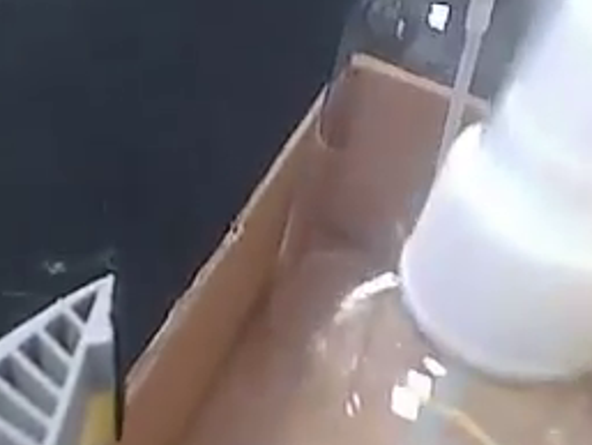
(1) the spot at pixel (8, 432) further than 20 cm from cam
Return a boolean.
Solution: false
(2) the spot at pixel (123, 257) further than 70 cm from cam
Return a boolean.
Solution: false
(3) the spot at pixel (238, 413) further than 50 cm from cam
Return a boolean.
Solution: false
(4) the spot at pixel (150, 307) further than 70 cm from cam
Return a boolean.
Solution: false
